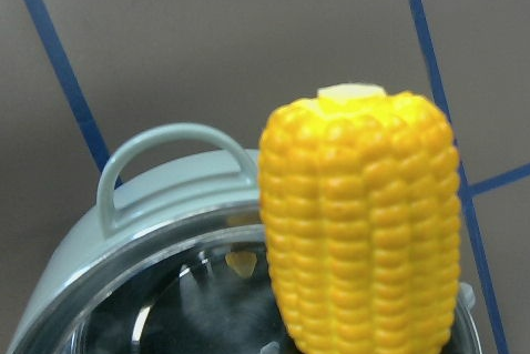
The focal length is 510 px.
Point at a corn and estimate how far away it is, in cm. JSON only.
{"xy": [359, 204], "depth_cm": 10.5}
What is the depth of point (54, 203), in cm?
32.8
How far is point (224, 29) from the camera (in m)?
0.339
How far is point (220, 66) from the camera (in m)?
0.342
